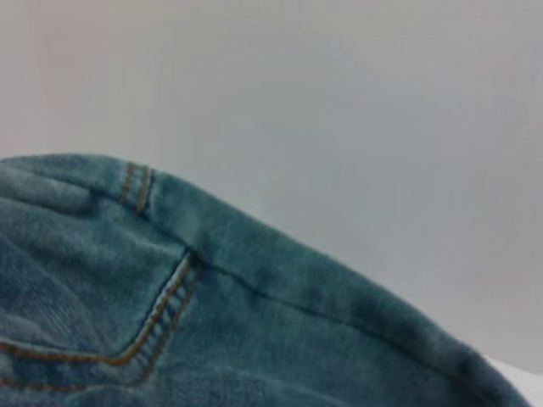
1. How far away from the viewer does pixel (13, 123) sit?
56.3 centimetres
2. How far away from the viewer does pixel (180, 57) sit?
38.0 centimetres
3. How far away from the viewer does pixel (321, 239) sit?
38.8 centimetres
4. How far away from the viewer does pixel (372, 207) sit?
34.7 centimetres
5. How far away from the viewer does pixel (275, 209) sit?
40.1 centimetres
6. How far away from the viewer does pixel (169, 58) sit?
38.7 centimetres
